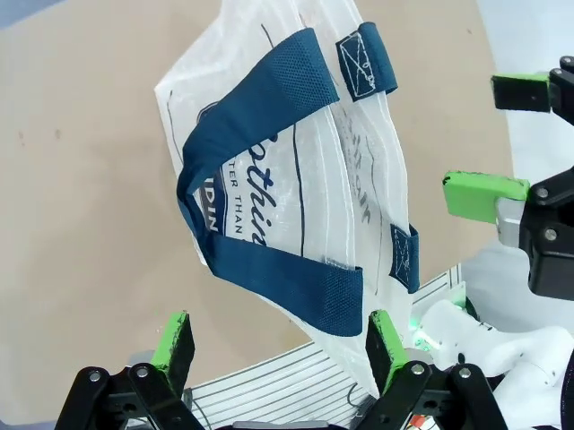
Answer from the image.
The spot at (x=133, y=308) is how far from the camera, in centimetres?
40.5 centimetres
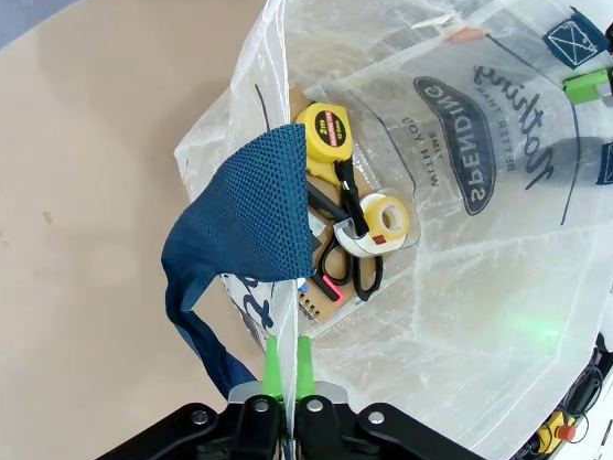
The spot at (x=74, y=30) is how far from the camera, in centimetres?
33.9 centimetres
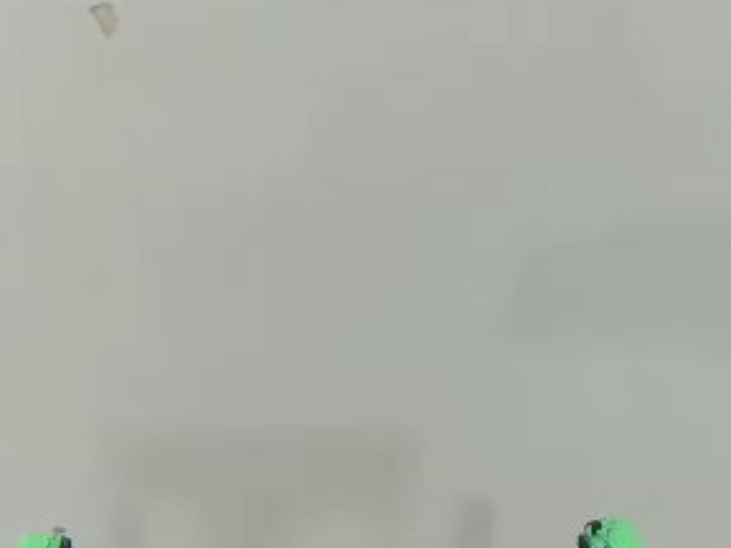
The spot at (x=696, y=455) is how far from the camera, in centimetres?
24.4 centimetres
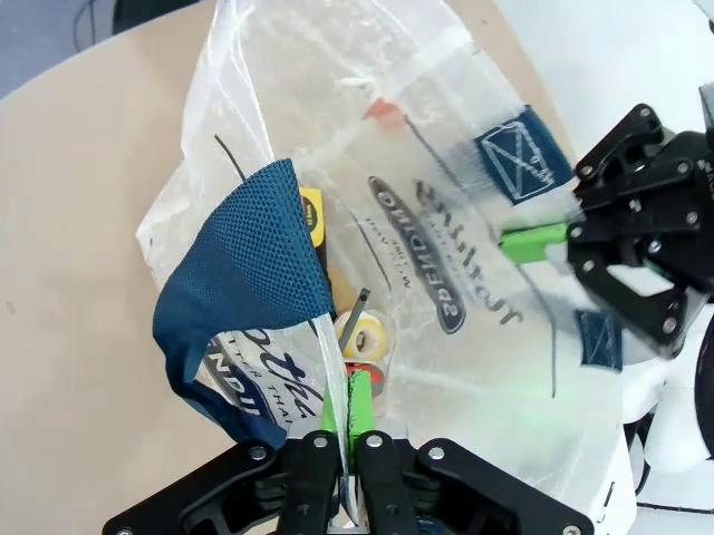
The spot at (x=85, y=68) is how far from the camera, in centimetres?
29.7 centimetres
